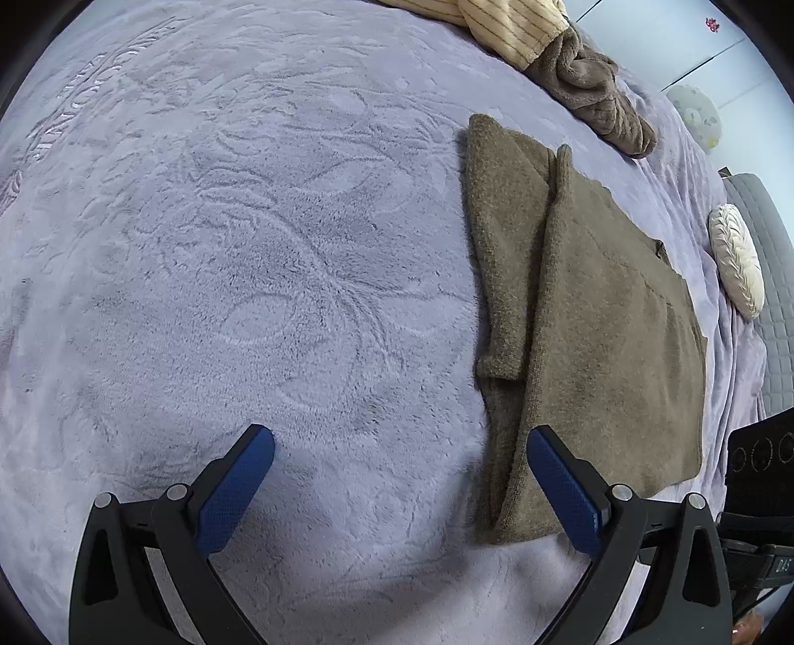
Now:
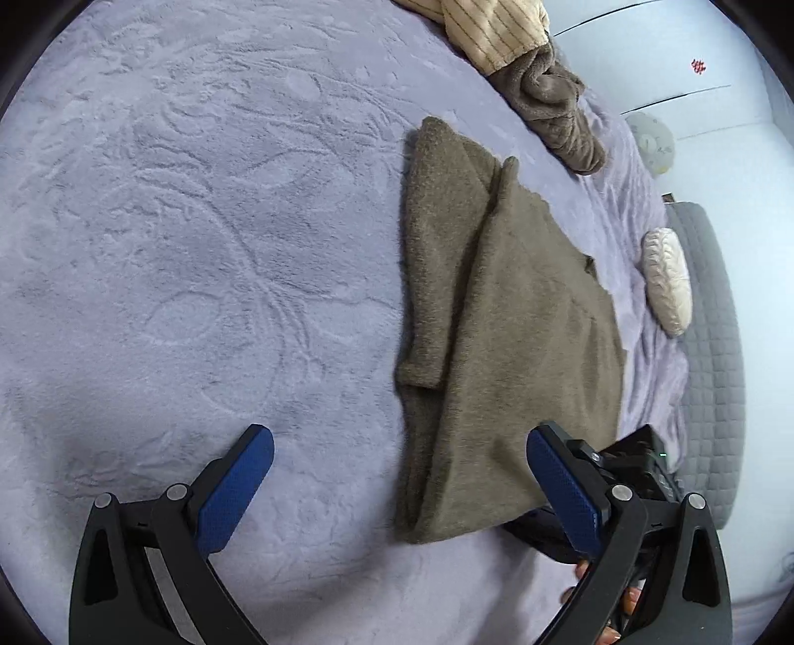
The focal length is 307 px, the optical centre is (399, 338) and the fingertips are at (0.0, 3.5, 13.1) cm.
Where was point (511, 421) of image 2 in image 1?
[595, 414]
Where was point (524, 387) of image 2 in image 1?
[606, 377]
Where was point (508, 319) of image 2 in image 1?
[584, 307]
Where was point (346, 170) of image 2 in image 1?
[404, 173]
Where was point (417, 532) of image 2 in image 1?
[496, 530]
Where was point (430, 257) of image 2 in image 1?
[498, 248]
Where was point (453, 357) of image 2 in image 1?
[532, 347]
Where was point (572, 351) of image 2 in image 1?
[651, 338]
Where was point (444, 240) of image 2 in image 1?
[510, 231]
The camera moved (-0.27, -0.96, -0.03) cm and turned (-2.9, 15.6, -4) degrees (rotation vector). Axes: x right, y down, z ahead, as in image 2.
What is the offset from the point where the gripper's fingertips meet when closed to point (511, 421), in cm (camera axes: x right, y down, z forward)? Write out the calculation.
In image 1: (595, 414)
Lens distortion: too large to triangulate
Depth by eye ≈ 16.4 cm
Right of the camera ≈ 6.4 cm
Down from the camera ≈ 4.8 cm
Offset = (right, down, depth) - fingertips = (6.4, 4.8, 16.4) - (0.0, 3.5, 13.1) = (6.4, 1.3, 3.3) cm
Between the fingers? no
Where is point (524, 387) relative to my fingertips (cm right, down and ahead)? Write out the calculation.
In image 1: (606, 377)
Lens distortion: too large to triangulate
Depth by eye ≈ 17.5 cm
Right of the camera ≈ 7.6 cm
Down from the camera ≈ 3.0 cm
Offset = (right, down, depth) - fingertips = (7.6, 3.0, 17.5) - (0.0, 3.5, 13.1) = (7.6, -0.5, 4.4) cm
Between the fingers? no
